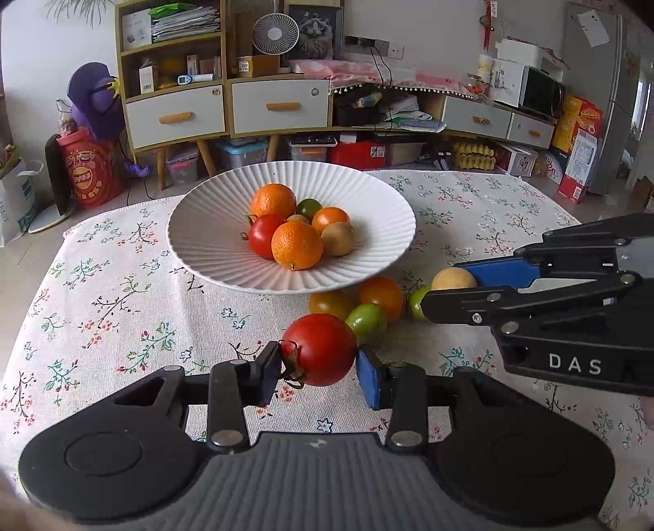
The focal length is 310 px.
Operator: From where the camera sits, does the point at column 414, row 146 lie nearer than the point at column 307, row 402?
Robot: No
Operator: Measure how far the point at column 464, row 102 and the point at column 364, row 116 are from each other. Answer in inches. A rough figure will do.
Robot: 20 inches
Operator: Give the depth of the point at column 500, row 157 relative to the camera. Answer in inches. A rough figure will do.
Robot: 54 inches
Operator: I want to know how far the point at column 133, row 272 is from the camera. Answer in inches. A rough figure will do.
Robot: 9 inches
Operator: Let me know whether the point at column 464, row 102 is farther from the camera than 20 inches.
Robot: Yes
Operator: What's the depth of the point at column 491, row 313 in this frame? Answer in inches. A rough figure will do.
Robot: 4 inches
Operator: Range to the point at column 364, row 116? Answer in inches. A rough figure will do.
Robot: 41 inches
